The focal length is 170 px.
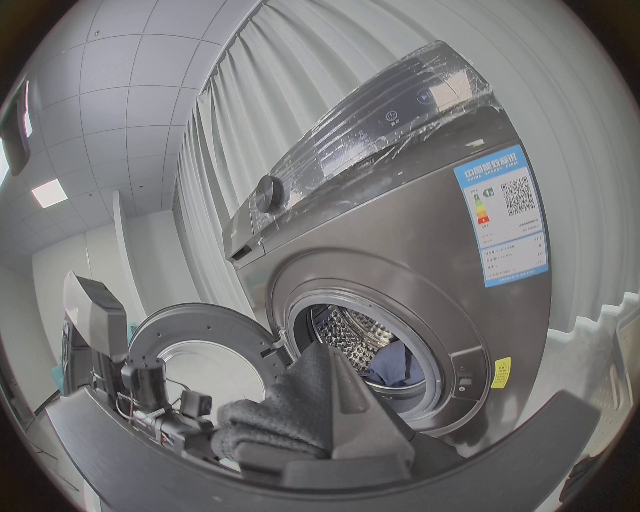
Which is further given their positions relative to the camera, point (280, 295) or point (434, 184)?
point (280, 295)

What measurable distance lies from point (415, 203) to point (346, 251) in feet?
0.33

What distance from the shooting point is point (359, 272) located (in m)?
0.22

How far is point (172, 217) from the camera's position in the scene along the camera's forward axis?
3171mm

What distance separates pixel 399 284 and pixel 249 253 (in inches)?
12.11

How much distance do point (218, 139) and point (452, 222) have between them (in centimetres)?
186.5

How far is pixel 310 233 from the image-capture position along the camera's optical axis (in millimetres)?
234

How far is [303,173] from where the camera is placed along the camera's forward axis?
8.19 inches

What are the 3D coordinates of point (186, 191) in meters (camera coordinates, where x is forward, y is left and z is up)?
(2.012, 1.914, 0.920)

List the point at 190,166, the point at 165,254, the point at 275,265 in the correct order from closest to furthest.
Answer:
the point at 275,265, the point at 190,166, the point at 165,254

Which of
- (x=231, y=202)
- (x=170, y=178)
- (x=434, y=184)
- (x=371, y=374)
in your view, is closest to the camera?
(x=434, y=184)

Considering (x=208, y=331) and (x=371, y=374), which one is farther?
(x=371, y=374)

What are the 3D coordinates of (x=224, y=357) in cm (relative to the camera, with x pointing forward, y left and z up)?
(33.6, 22.3, -23.9)

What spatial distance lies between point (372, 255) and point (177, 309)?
425 millimetres

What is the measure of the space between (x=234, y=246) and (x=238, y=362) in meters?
0.28

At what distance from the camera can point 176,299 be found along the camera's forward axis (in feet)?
9.37

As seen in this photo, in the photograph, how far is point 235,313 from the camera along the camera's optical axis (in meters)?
0.38

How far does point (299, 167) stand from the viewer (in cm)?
21.2

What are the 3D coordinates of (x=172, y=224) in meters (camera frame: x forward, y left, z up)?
(3.135, 3.347, 0.704)

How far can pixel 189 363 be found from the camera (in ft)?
0.97

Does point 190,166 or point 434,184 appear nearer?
point 434,184

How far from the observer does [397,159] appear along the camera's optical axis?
0.14m

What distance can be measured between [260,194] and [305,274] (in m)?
0.15
